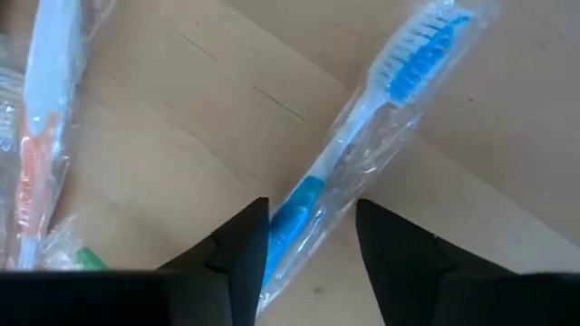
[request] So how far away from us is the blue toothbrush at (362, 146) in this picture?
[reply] 4.0 in, roughly.
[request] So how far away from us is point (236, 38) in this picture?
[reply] 4.0 in, roughly.
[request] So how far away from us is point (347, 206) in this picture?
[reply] 4.3 in, roughly.
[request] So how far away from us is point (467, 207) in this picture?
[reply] 4.0 in, roughly.
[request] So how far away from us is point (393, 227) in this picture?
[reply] 3.2 in, roughly.
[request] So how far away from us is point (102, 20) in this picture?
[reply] 4.2 in, roughly.
